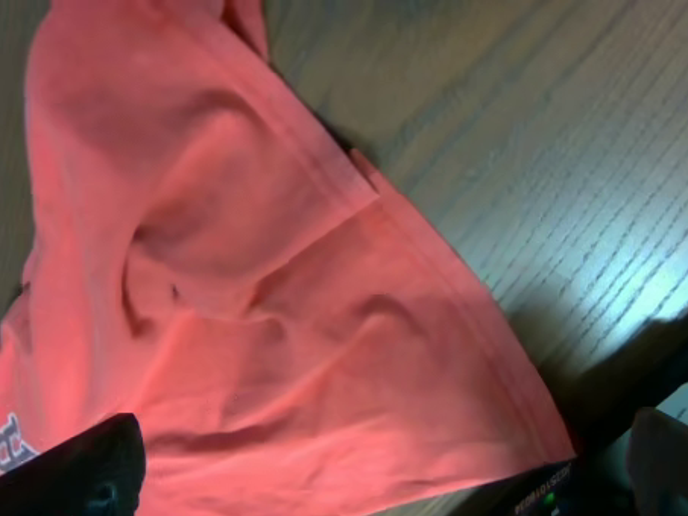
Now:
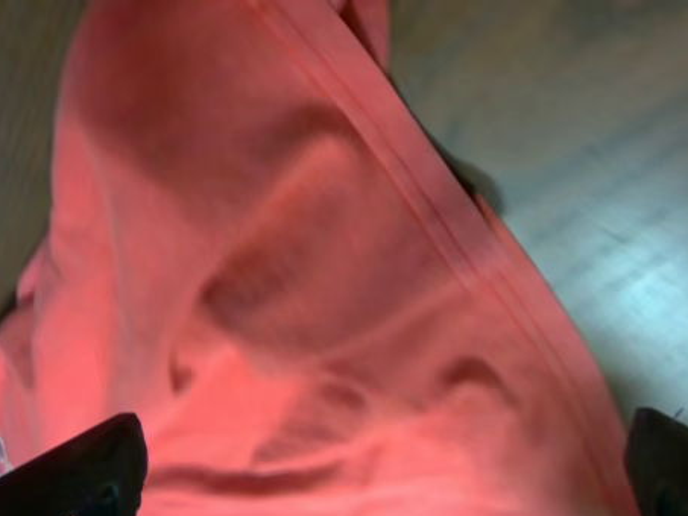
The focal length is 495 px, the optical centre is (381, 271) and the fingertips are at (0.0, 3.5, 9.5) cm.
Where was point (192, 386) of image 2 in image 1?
[151, 332]
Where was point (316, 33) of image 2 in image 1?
[207, 37]
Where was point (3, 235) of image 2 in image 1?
[10, 238]
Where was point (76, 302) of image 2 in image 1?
[55, 266]
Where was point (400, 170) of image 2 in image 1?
[288, 135]
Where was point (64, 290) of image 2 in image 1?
[46, 257]
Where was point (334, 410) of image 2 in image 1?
[277, 354]
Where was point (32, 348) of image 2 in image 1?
[30, 317]
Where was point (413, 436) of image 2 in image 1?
[349, 375]
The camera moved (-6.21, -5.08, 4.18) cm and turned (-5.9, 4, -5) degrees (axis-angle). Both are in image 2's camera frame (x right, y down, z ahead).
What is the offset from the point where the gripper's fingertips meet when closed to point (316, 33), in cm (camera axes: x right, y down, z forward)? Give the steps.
In image 1: (207, 37)
Lens distortion: small
With the camera's turn undone = (207, 37) rotated by (5.9, -4, 5) degrees = (181, -54)
Parallax in x = 181 − 316 = -135 px
Pixels from centre = 181 − 381 = -200 px
Depth = (focal length × move right − pixels from centre × move ahead) / parallax = (495 × (-6.21) − (-200) × 4.18) / (-135) = (-3073.95 − (-836)) / (-135) = -2237.95 / (-135) = 16.6 cm
Right of the camera = (x − centre x) × depth / focal length = (316 − 381) × 16.6 / 495 = -2.2 cm
Down from the camera = (y − centre y) × depth / focal length = (33 − 271) × 16.6 / 495 = -8.0 cm
Offset = (right, down, depth) − fingertips = (-2.2, -8.0, 16.6) − (0.0, 3.5, 9.5) = (-2.2, -11.5, 7.1) cm
Between the fingers? no
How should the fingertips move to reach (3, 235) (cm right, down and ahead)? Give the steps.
In image 1: (10, 238)
Lens distortion: small
With the camera's turn undone = (10, 238) rotated by (5.9, -4, 5) degrees = (-47, 146)
Parallax in y = 146 − 235 = -89 px
Pixels from centre = 146 − 271 = -125 px
Depth = (focal length × move down − pixels from centre × move ahead) / parallax = (495 × (-5.08) − (-125) × 4.18) / (-89) = (-2514.6 − (-522.5)) / (-89) = -1992.1 / (-89) = 22.4 cm
Right of the camera ≈ -17.3 cm
Down from the camera ≈ -1.6 cm
Offset = (right, down, depth) − fingertips = (-17.3, -1.6, 22.4) − (0.0, 3.5, 9.5) = (-17.3, -5.1, 12.9) cm
Between the fingers? no
